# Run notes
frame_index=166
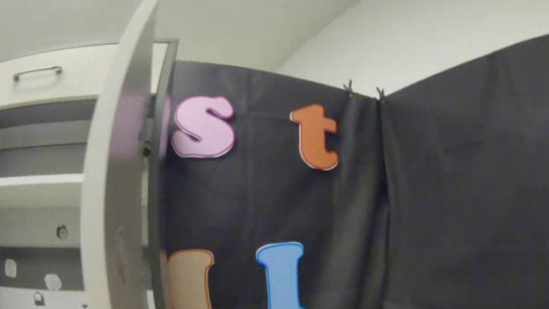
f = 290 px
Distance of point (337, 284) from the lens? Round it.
About 0.79 meters.
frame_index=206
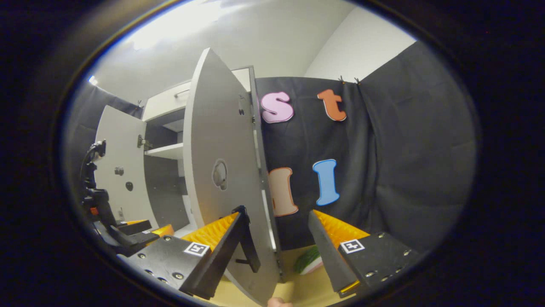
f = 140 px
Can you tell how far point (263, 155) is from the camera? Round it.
About 0.39 meters.
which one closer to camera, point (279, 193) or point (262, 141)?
point (262, 141)
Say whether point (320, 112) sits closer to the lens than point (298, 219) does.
No.
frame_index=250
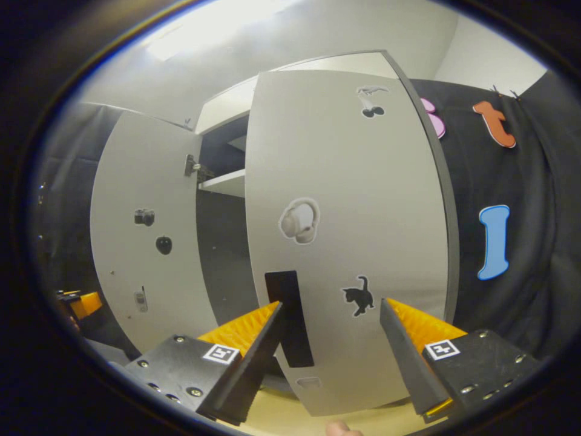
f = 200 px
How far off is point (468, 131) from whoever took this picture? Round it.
It's roughly 0.43 meters from the lens.
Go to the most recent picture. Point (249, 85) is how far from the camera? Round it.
That's 0.41 meters.
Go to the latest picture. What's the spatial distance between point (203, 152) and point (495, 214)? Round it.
They're about 0.96 meters apart.
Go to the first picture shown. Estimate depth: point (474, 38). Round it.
Around 0.92 meters.
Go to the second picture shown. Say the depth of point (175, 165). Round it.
I'd say 0.62 meters.
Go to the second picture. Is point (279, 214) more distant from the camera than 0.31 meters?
Yes.
